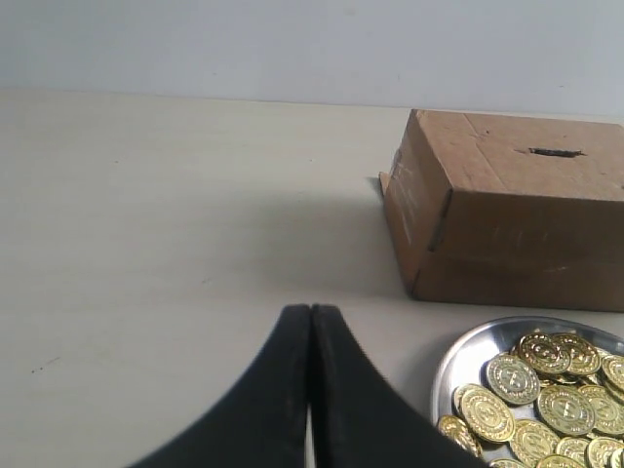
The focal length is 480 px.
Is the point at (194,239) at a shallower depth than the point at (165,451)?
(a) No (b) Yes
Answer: a
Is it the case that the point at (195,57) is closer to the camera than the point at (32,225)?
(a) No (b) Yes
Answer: a
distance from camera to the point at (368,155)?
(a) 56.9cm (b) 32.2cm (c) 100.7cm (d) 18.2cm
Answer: a
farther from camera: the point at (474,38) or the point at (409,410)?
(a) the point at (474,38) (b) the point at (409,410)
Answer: a
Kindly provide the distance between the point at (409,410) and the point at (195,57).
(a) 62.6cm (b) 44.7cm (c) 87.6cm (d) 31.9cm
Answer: a
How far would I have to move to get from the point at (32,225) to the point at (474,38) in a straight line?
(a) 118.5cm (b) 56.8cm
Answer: b
